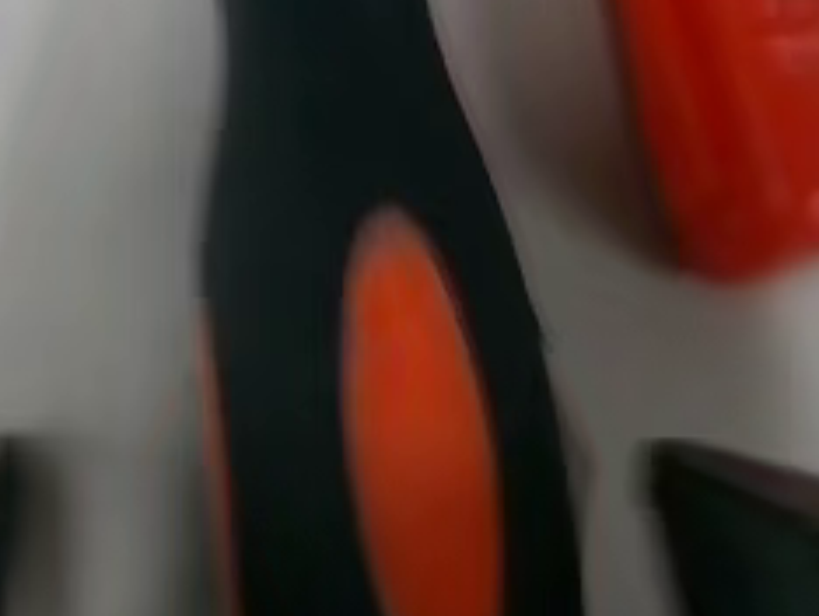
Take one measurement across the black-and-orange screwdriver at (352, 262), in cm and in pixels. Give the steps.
True size ≈ 2.2 cm
Edge pixels: (200, 281), (513, 242)
Apparent size = sqrt((513 - 200)^2 + (281 - 242)^2) = 315 px
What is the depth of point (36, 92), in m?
0.117
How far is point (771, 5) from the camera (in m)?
0.106
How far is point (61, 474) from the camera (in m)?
0.108
